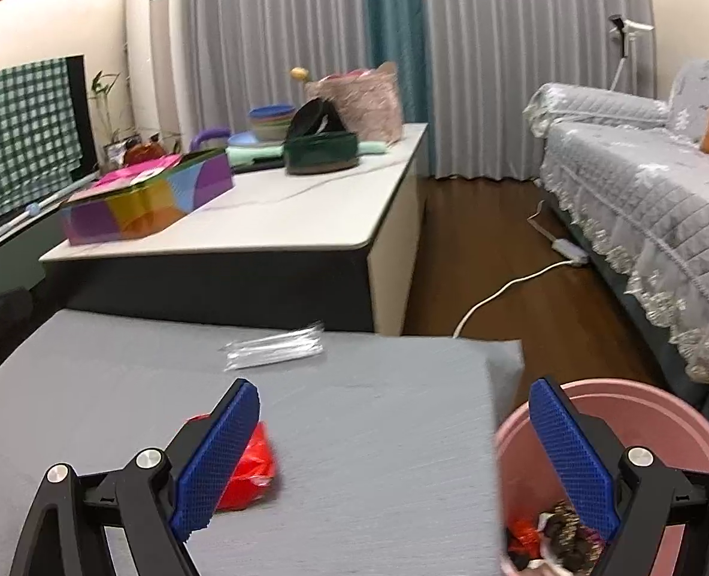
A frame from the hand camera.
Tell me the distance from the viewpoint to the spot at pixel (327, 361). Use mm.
343mm.
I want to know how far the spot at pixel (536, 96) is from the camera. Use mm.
1390mm.
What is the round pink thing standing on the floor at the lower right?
A trash bin
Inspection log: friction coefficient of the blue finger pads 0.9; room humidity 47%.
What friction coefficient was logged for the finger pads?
The logged friction coefficient of the finger pads is 0.9.
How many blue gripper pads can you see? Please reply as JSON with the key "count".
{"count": 2}
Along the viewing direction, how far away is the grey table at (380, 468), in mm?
236mm.
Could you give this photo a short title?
Robot gripper in a living room
